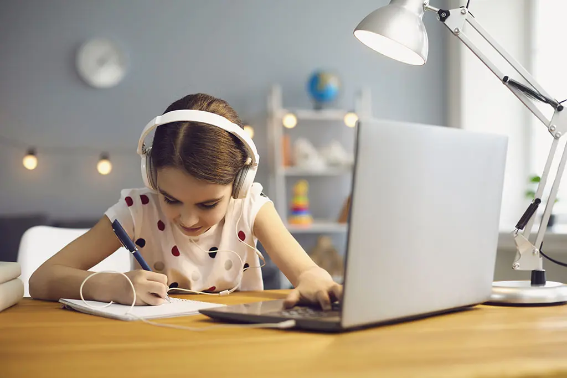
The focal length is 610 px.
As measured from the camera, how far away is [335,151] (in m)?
3.92

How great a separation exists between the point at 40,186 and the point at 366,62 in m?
2.29

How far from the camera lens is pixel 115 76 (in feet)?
12.8

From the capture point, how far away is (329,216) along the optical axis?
4.15 meters

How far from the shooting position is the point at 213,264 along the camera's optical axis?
1.34m

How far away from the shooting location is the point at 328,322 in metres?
0.67

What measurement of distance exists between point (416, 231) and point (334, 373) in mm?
271

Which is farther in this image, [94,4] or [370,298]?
[94,4]

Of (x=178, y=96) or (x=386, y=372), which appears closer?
(x=386, y=372)

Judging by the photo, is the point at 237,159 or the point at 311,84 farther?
the point at 311,84

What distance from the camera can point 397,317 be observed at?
0.72m

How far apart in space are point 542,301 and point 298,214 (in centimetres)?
288

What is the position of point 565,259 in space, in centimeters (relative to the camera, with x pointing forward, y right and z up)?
(264, 122, -30)

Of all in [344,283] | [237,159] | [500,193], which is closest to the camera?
[344,283]

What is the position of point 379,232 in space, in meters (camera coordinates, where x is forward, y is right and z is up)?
(0.67, 0.10, -0.05)

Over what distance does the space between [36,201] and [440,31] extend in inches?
114

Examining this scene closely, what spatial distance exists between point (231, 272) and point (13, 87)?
3011 millimetres

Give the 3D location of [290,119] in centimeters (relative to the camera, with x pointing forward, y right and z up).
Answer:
(384, 4, 44)

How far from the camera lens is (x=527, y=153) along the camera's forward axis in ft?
11.7

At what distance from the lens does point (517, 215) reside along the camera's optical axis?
3.60 metres

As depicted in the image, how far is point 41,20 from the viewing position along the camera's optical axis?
382cm

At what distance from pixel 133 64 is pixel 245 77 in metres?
0.73

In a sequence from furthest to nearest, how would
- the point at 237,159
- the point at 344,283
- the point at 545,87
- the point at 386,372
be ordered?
the point at 545,87 > the point at 237,159 > the point at 344,283 > the point at 386,372
